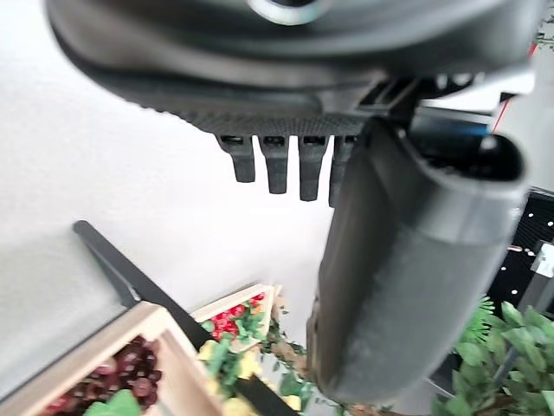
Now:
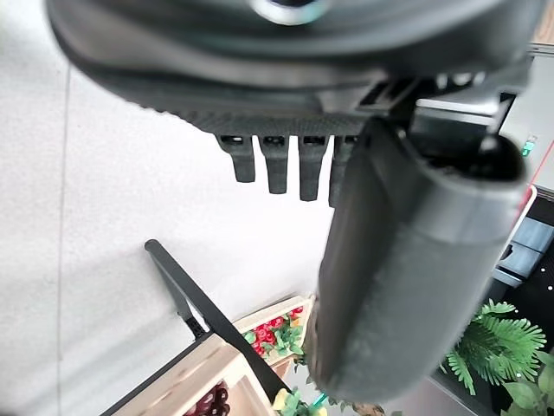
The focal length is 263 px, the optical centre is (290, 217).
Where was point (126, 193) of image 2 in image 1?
[45, 167]
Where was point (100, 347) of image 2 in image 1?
[32, 343]
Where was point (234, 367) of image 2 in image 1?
[154, 320]
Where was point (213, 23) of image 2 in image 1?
on the gripper
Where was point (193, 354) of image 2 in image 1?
[114, 317]
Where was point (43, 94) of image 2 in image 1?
out of view
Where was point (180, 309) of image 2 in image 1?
[122, 297]
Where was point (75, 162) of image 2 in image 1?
out of view
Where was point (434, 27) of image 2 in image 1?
on the gripper
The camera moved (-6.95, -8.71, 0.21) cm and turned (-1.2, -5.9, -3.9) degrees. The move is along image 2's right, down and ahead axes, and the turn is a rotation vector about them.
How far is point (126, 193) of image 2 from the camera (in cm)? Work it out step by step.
Same point in image 1: (45, 167)
Lens distortion: small
Without the rotation = (45, 167) rotated by (1.2, 5.9, 3.9) degrees = (94, 151)
Shift in y = 151 - 193 = -42 px
Pixels from centre = 151 - 217 = -66 px
Depth = (focal length * move down - pixels from centre * move ahead) / shift = (263 * (-8.71) - (-66) * 0.21) / (-42) = (-2290.73 - (-13.86)) / (-42) = -2276.87 / (-42) = 54.2 cm
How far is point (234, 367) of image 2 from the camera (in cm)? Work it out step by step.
Same point in image 1: (154, 320)
Lens distortion: small
Without the rotation = (154, 320) rotated by (1.2, 5.9, 3.9) degrees = (182, 301)
Shift in y = 301 - 367 = -66 px
Pixels from centre = 301 - 217 = 84 px
Depth = (focal length * move down - pixels from centre * move ahead) / shift = (263 * (-8.71) - 84 * 0.21) / (-66) = (-2290.73 - 17.64) / (-66) = -2308.37 / (-66) = 35.0 cm
